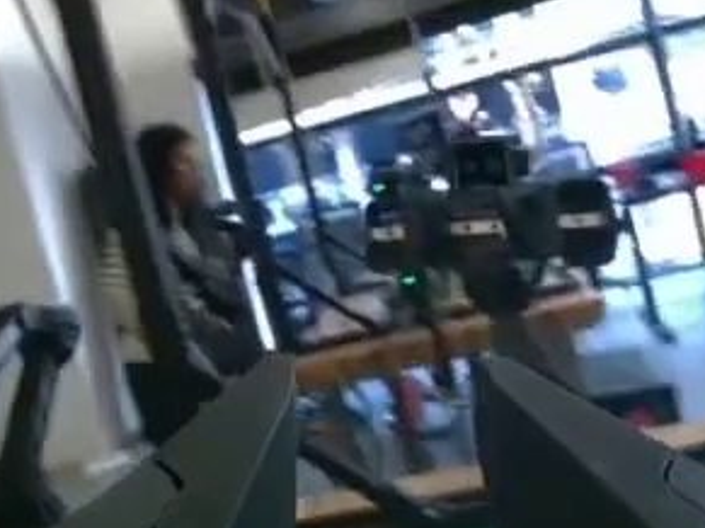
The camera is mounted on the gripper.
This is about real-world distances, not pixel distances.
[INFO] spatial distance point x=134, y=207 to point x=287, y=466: 792 millimeters
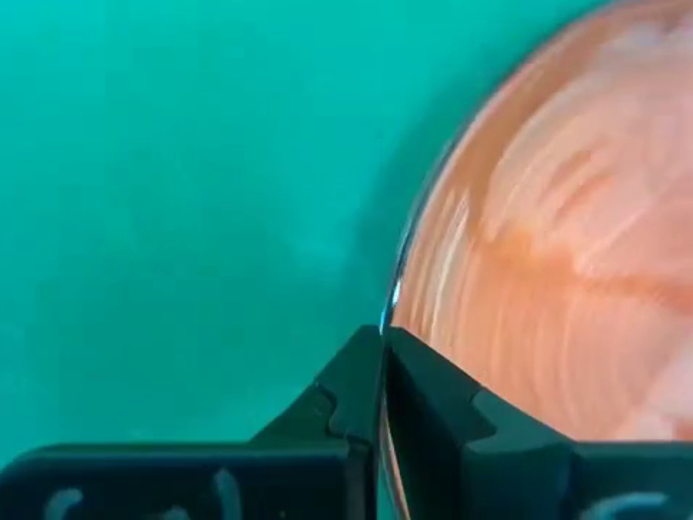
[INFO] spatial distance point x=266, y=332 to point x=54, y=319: 68 millimeters
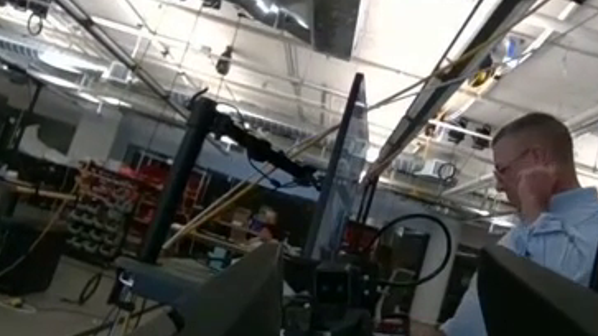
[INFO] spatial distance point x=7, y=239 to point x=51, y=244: 268 millimeters
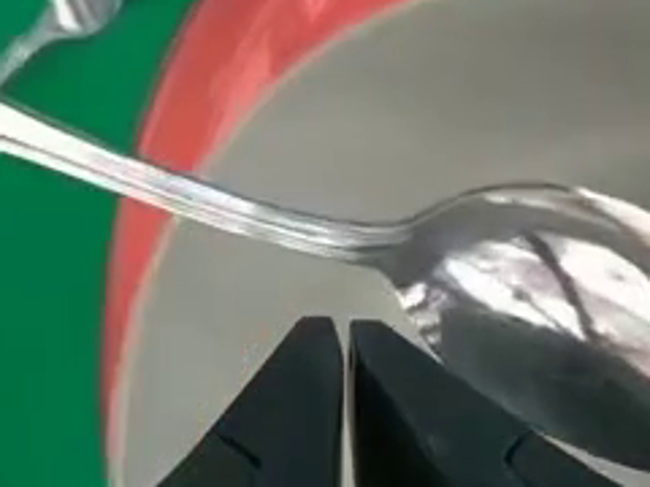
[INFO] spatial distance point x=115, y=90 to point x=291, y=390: 206 millimeters
